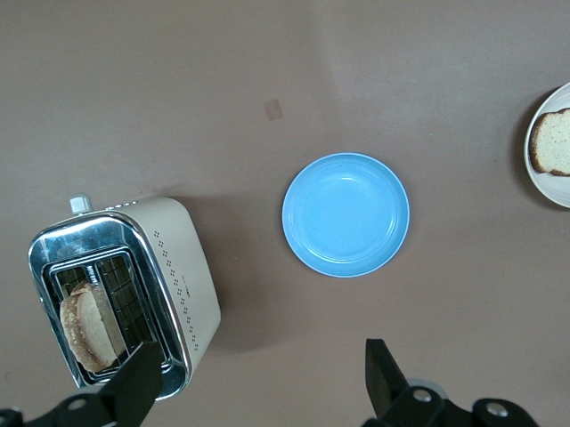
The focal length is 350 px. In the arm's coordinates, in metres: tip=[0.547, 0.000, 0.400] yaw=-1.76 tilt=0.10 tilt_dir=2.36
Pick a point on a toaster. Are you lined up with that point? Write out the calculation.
Toaster: at (137, 249)
Going straight down, the gripper lands at: (295, 213)
Gap right in the image ≈ -0.178 m
Gap up in the image ≈ -0.013 m
Image right, in the arm's axes = (cos(yaw), sin(yaw)) = (cos(-1.76), sin(-1.76)) = (-0.188, -0.982)
Image up, in the arm's axes = (-sin(yaw), cos(yaw)) = (0.982, -0.188)
Move = gap right · image right + gap up · image up = -0.178 · (-0.188, -0.982) + (-0.013) · (0.982, -0.188) = (0.021, 0.177) m
Target = tip + move = (0.547, 0.000) + (0.021, 0.177) = (0.568, 0.177) m
Distance to move = √(0.021² + 0.177²) = 0.178 m
Lined up (within 0.02 m)? 0.178 ≥ 0.02, so no
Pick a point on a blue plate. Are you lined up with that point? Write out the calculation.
Blue plate: at (345, 205)
Going straight down, the gripper lands at: (295, 213)
Gap right in the image ≈ 0.080 m
Gap up in the image ≈ 0.011 m
Image right, in the arm's axes = (cos(yaw), sin(yaw)) = (cos(-1.76), sin(-1.76)) = (-0.188, -0.982)
Image up, in the arm's axes = (-sin(yaw), cos(yaw)) = (0.982, -0.188)
Move = gap right · image right + gap up · image up = 0.080 · (-0.188, -0.982) + 0.011 · (0.982, -0.188) = (-0.004, -0.081) m
Target = tip + move = (0.547, 0.000) + (-0.004, -0.081) = (0.543, -0.081) m
Distance to move = √((-0.004)² + (-0.081)²) = 0.081 m
Lined up (within 0.02 m)? 0.081 ≥ 0.02, so no
